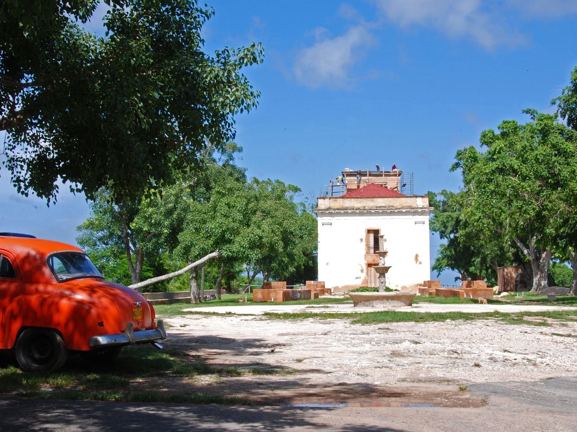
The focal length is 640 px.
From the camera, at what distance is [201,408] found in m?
6.34

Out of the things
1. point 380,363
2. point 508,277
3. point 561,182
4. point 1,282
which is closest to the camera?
point 1,282

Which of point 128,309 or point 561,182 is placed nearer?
point 128,309

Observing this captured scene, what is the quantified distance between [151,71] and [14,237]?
3464 mm

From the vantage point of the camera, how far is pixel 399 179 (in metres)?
60.4

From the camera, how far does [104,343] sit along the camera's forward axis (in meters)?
7.72

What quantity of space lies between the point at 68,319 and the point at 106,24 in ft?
17.5

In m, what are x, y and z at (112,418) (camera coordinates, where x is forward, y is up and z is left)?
(5.77, -1.82, 1.58)

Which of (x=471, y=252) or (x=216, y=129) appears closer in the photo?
(x=216, y=129)

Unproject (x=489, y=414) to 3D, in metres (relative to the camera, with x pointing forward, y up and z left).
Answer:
(6.21, -1.94, -1.95)

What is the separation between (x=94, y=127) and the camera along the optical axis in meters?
10.2

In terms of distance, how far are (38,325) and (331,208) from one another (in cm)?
4125

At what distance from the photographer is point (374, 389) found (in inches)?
301

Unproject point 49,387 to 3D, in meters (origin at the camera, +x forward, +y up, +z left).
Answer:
(7.31, -1.95, 2.71)

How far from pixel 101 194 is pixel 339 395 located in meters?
29.9

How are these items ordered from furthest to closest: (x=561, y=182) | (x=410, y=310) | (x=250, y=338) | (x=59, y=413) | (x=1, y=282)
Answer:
(x=561, y=182), (x=410, y=310), (x=250, y=338), (x=1, y=282), (x=59, y=413)

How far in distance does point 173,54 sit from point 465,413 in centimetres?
738

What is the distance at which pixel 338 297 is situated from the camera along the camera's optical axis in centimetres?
4111

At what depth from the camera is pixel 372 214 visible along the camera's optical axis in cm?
4829

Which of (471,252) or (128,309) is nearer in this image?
(128,309)

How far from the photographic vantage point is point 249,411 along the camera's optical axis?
20.4 ft

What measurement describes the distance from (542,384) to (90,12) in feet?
29.3

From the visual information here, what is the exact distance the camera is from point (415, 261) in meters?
47.4
